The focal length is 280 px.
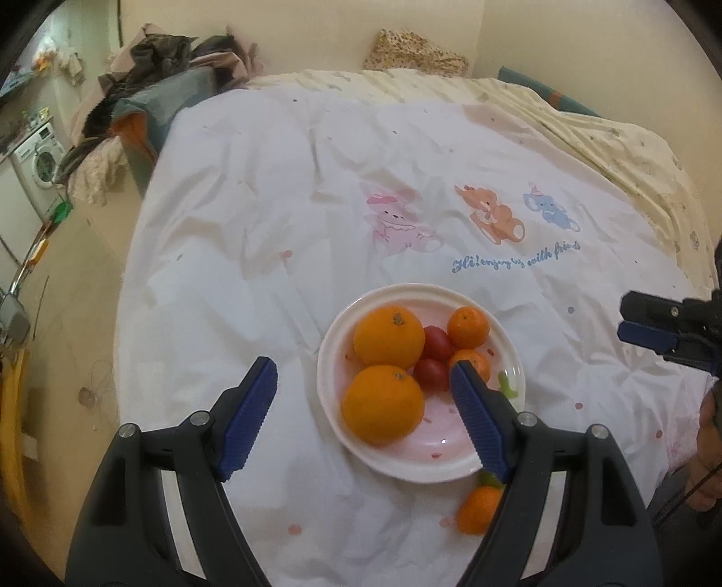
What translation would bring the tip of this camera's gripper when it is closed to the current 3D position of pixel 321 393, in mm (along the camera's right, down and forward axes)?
(-32, 47, 78)

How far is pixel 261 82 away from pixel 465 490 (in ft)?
3.46

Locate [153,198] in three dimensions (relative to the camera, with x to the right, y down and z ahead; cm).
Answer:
(-28.6, -12.5, 28.7)

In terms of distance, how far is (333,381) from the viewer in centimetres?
22.3

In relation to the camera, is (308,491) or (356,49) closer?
(308,491)

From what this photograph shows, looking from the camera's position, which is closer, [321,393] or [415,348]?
[321,393]

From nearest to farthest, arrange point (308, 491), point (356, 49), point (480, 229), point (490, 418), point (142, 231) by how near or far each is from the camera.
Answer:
point (490, 418), point (308, 491), point (142, 231), point (480, 229), point (356, 49)

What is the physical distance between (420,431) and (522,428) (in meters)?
0.17

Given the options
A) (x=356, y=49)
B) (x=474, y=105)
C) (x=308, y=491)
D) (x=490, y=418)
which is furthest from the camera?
(x=356, y=49)

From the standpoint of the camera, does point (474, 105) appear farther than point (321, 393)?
Yes

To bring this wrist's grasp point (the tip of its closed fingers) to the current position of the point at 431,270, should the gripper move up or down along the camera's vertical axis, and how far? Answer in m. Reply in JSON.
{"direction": "up", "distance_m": 0.058}

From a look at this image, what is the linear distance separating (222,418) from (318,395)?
0.469ft

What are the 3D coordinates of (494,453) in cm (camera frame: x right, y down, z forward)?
(3.9, 4.8, 6.5)

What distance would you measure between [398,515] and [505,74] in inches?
69.14

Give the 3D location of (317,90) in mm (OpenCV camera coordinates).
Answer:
(-133, -583, 658)

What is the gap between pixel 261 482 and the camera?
164mm

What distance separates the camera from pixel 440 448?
205 mm

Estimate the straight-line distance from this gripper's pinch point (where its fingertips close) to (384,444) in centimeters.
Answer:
11.3

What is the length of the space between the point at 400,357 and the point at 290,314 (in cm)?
11.3

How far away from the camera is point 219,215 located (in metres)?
0.32

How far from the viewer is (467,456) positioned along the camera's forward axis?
190mm

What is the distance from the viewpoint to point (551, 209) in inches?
16.78

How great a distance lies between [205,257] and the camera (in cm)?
28.5

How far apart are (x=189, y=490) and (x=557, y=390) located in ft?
1.05

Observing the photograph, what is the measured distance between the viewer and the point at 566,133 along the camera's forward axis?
0.62 metres

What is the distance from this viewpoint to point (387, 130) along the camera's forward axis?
0.54 meters

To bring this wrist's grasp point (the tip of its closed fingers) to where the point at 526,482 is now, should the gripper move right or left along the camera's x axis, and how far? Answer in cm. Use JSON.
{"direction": "right", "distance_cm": 4.0}
